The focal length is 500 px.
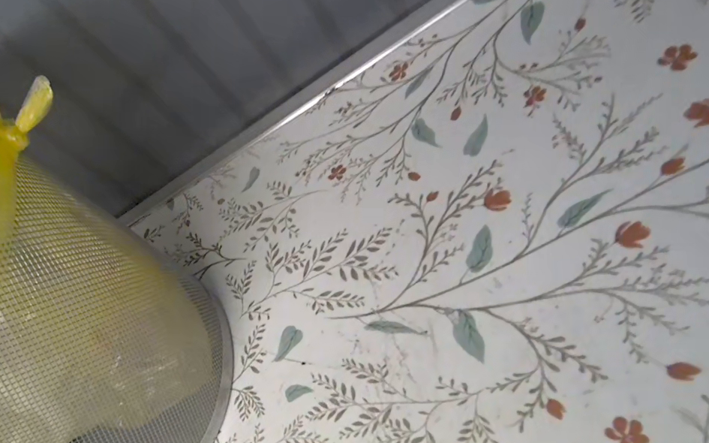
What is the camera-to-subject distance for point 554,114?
405mm

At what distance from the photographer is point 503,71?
0.436 metres

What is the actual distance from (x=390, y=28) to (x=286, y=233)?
0.210m

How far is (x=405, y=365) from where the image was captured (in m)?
0.362

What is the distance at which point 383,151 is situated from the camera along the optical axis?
449mm

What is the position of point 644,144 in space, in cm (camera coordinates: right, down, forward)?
(15.9, -3.8, 37.3)

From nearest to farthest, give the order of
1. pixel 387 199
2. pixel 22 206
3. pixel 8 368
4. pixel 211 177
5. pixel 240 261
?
pixel 8 368
pixel 22 206
pixel 387 199
pixel 240 261
pixel 211 177

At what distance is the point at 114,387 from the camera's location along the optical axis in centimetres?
29.6

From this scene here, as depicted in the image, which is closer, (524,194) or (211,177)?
(524,194)

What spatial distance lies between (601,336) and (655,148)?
0.110 m

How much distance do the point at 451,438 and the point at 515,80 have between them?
9.48 inches

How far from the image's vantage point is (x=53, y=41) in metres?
0.410

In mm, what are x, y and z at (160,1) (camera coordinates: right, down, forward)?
(-166, -176, 428)

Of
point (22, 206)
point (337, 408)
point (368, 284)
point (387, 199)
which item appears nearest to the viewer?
point (22, 206)

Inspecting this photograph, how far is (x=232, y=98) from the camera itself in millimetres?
528

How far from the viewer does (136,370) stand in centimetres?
31.3

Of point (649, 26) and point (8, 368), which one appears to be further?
point (649, 26)

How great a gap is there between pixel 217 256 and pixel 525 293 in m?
0.260

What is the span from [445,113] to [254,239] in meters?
0.179

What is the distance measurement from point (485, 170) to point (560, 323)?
113mm

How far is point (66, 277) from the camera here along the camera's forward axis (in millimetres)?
259

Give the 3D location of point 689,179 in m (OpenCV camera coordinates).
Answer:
(0.173, -0.017, 0.353)

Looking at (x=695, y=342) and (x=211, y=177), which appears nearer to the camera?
(x=695, y=342)
